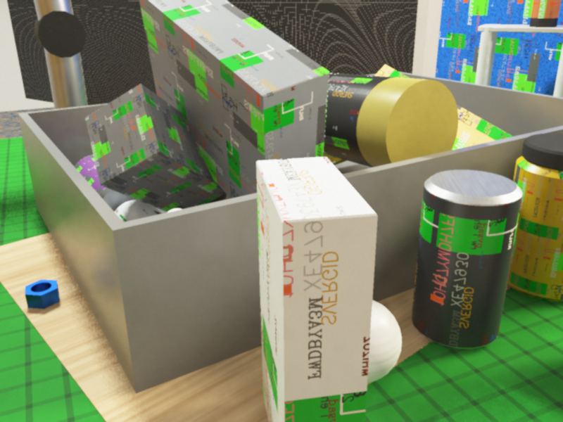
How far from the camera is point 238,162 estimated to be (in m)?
0.471

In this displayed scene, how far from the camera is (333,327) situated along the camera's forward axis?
23.8 centimetres

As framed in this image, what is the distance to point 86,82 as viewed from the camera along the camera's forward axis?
4.396 meters

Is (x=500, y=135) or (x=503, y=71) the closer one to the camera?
(x=500, y=135)

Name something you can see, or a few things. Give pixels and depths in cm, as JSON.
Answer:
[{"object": "nut", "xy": [42, 294], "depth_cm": 45.2}]

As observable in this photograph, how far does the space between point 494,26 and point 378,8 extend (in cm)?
203.6

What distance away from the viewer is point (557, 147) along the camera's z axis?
0.426 meters

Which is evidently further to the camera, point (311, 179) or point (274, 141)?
point (274, 141)

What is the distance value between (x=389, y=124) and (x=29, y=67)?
16.554 ft

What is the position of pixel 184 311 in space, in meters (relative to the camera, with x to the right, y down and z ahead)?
(-0.065, 0.067, 0.358)

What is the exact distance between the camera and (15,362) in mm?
391

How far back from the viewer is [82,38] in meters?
0.768

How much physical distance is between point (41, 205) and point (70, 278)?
0.152m

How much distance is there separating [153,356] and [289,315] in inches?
6.34

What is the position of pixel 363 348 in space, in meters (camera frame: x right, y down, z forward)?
(0.038, 0.063, 0.246)

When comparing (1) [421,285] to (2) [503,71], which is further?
(2) [503,71]

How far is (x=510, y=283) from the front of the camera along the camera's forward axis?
473 millimetres

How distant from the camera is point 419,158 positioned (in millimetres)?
441
